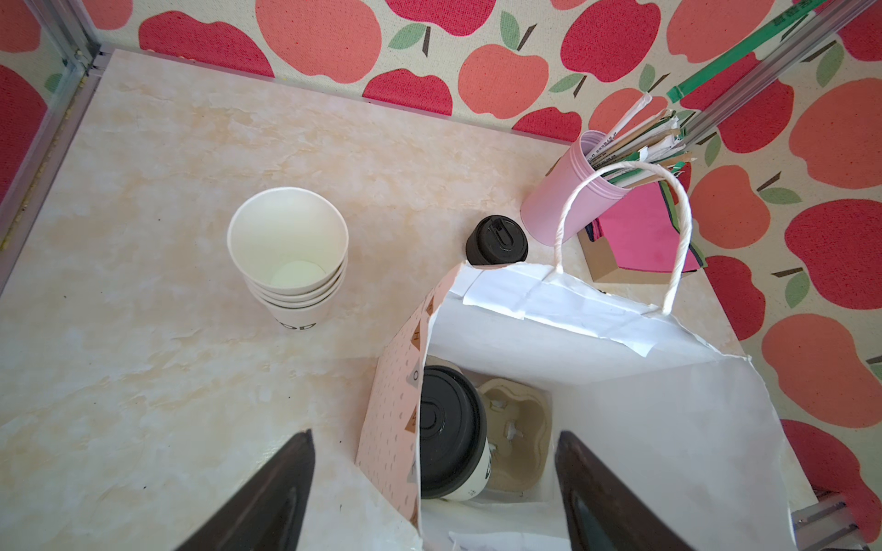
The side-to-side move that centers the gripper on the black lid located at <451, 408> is 1.2 centimetres to the right.
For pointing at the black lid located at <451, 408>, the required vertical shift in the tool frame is down.
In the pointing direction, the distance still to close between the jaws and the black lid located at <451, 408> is 9.0 centimetres.
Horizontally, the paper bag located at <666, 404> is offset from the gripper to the right.
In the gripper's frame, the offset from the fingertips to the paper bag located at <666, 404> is 18.2 centimetres to the right, 11.0 centimetres down and 10.9 centimetres forward.
